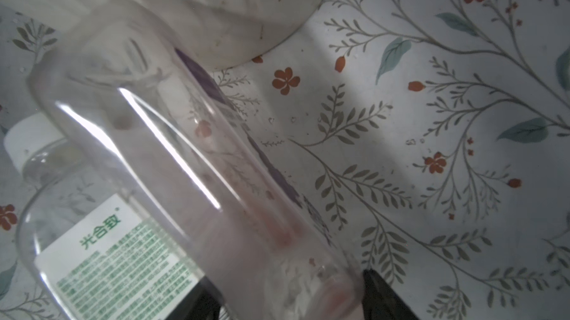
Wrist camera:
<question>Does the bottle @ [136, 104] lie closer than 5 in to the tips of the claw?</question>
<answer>yes</answer>
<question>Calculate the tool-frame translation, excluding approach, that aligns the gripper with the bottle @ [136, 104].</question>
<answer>left by 2.1 in / up by 2.8 in</answer>
